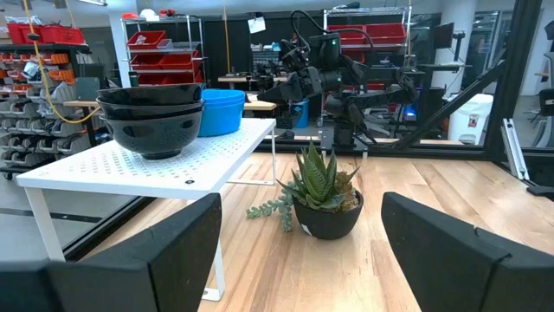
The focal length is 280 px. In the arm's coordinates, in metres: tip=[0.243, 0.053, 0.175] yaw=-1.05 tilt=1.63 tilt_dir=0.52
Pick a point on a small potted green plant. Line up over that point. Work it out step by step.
Small potted green plant: at (325, 199)
Spot straight below the gripper: below the image
Error right in the image: about 0.049 m
Error up in the image: about 0.248 m
Image right, in the arm's axes = (cos(yaw), sin(yaw)) = (cos(-1.05), sin(-1.05)) = (0.498, -0.867)
Image up, in the arm's axes = (-sin(yaw), cos(yaw)) = (0.867, 0.498)
Move = error right * image right + error up * image up = 0.049 * (0.498, -0.867) + 0.248 * (0.867, 0.498) = (0.239, 0.081) m
Goal = tip + move = (0.243, 0.053) + (0.239, 0.081) = (0.482, 0.134) m
Length of the move = sqrt(0.239^2 + 0.081^2) = 0.252 m
Lined up to begin with (within 0.02 m)? 0.252 >= 0.02, so no
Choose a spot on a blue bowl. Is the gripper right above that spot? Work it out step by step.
Blue bowl: at (222, 117)
Spot straight below the gripper: below the image
Error right in the image: about -0.103 m
Error up in the image: about 0.344 m
Image right, in the arm's axes = (cos(yaw), sin(yaw)) = (cos(-1.05), sin(-1.05)) = (0.498, -0.867)
Image up, in the arm's axes = (-sin(yaw), cos(yaw)) = (0.867, 0.498)
Move = error right * image right + error up * image up = -0.103 * (0.498, -0.867) + 0.344 * (0.867, 0.498) = (0.247, 0.261) m
Goal = tip + move = (0.243, 0.053) + (0.247, 0.261) = (0.490, 0.314) m
Length of the move = sqrt(0.247^2 + 0.261^2) = 0.359 m
Lined up (within 0.02 m)? 0.359 >= 0.02, so no
